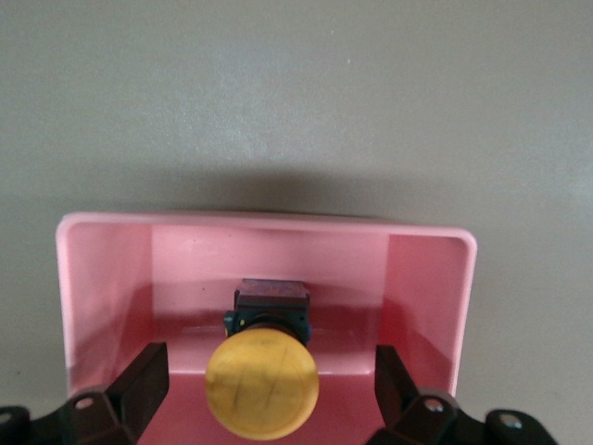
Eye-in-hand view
<question>What is the distance between the camera and the yellow button in mm? Answer in JSON.</question>
<answer>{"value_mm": 116}</answer>
<question>Is there a pink tray in view? Answer in JSON.</question>
<answer>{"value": true}</answer>
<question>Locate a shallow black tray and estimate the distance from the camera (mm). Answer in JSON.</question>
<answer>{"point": null, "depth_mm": null}</answer>
